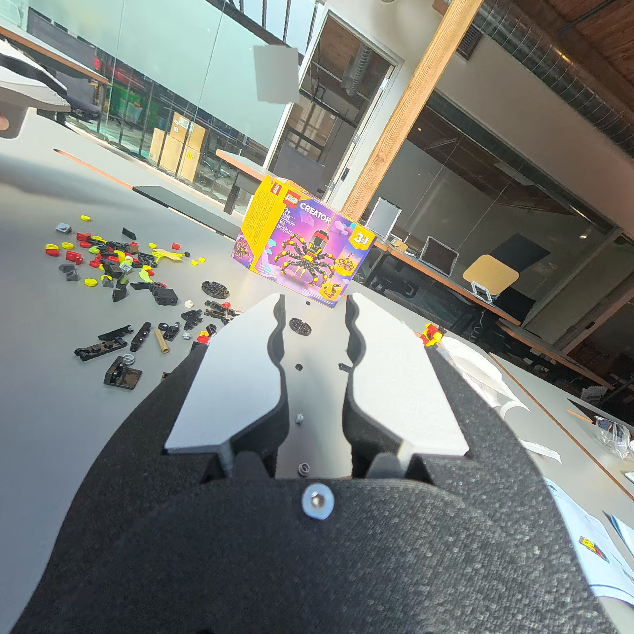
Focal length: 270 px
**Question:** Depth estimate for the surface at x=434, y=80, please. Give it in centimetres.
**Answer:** 205.9 centimetres

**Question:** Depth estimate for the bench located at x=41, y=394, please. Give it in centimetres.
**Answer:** 14.5 centimetres

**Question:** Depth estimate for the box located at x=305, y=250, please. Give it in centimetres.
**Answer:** 41.5 centimetres

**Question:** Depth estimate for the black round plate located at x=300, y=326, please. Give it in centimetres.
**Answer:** 34.5 centimetres

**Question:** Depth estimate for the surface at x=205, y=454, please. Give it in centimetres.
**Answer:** 6.0 centimetres

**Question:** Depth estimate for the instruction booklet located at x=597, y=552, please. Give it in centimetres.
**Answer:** 23.6 centimetres

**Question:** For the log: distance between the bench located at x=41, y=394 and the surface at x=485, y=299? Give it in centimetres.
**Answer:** 246.0 centimetres

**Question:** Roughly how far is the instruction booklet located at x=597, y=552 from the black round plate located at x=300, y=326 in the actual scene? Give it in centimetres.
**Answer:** 35.2 centimetres

